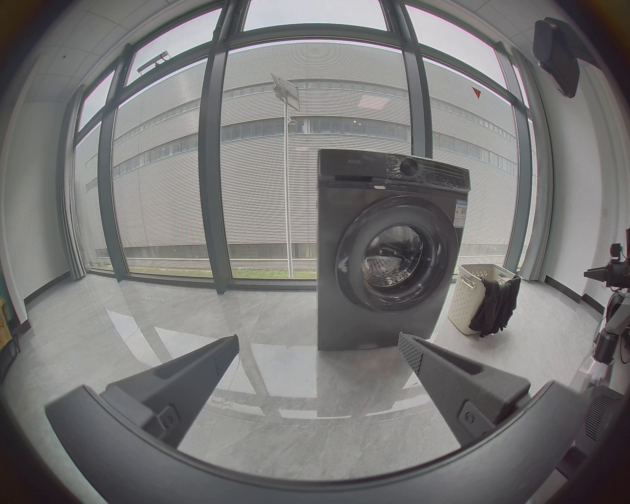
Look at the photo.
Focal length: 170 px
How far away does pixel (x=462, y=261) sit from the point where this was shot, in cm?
about 129 cm
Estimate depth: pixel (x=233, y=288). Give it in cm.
about 128 cm
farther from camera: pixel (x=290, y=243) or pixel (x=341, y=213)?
pixel (x=290, y=243)
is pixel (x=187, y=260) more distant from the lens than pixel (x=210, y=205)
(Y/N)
Y
